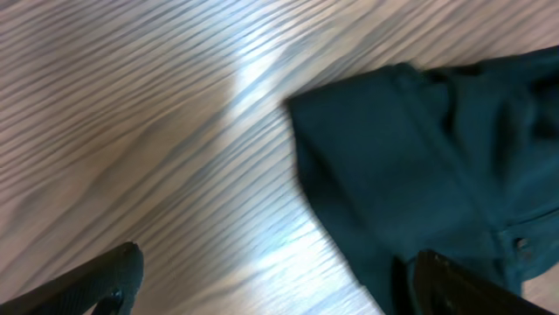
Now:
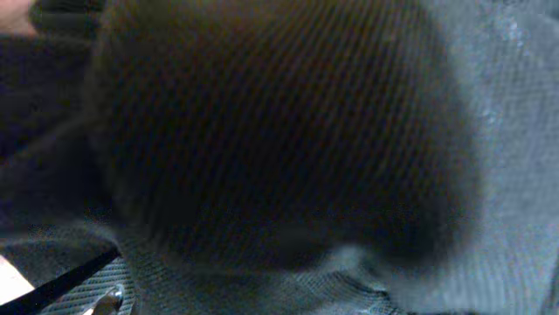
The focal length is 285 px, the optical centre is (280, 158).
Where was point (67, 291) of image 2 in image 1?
on the gripper
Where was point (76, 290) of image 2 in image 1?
on the gripper
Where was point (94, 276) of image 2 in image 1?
on the gripper
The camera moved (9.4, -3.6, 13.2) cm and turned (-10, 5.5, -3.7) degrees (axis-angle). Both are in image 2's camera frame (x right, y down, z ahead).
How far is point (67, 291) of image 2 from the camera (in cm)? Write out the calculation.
Match in image 1: it moves with the camera, so can't triangulate
Depth: about 6.4 cm
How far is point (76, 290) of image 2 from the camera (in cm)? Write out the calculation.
Match in image 1: it moves with the camera, so can't triangulate
Depth: about 6.6 cm
